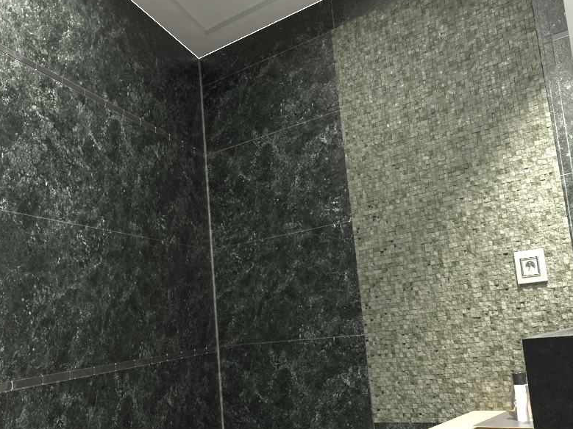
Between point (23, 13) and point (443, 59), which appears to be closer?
point (23, 13)

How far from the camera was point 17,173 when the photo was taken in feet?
7.61

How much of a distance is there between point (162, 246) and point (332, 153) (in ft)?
3.12

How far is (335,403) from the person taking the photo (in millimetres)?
3113

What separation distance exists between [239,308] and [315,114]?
1154 mm

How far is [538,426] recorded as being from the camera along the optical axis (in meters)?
1.81

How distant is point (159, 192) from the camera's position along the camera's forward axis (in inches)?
130

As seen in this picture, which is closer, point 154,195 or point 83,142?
point 83,142

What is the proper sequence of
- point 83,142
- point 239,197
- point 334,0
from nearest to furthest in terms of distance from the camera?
point 83,142 → point 334,0 → point 239,197

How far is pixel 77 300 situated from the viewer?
2.55 meters

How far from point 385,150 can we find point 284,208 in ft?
2.29

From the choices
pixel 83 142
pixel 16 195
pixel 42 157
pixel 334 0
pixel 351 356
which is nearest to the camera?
pixel 16 195

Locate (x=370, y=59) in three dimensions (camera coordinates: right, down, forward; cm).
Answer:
(41, -76, 309)

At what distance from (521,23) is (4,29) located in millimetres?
1948

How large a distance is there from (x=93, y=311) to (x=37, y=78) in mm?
900

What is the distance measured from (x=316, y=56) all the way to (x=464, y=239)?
128cm

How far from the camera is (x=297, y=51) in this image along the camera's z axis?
343 cm

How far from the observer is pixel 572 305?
2341 millimetres

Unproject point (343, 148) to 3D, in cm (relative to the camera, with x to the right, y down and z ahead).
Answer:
(28, -33, 318)

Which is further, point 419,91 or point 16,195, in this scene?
point 419,91

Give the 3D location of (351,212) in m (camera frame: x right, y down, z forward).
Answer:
(0.32, -0.01, 3.11)

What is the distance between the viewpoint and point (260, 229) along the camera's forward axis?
3.54 meters

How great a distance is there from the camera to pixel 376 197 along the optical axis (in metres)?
3.01
